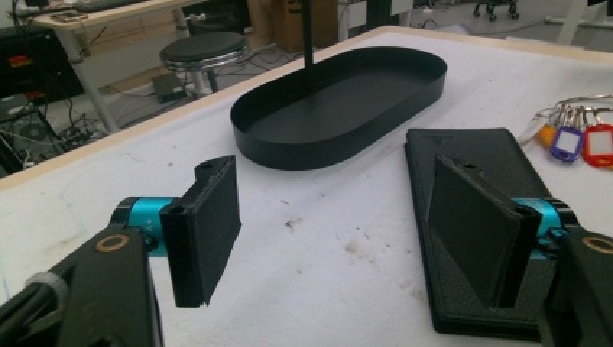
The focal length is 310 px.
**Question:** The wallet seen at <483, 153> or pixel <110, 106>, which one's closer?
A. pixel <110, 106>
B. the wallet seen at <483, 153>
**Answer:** B

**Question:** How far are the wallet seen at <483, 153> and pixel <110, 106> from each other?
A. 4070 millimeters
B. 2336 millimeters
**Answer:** B

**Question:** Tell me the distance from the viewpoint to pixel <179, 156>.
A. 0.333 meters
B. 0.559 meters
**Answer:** A

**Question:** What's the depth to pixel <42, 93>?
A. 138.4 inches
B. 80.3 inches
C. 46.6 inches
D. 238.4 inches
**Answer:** B

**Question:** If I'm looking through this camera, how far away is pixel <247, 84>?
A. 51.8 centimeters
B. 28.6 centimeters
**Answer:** A

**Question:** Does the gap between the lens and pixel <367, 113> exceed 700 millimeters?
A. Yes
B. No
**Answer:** B

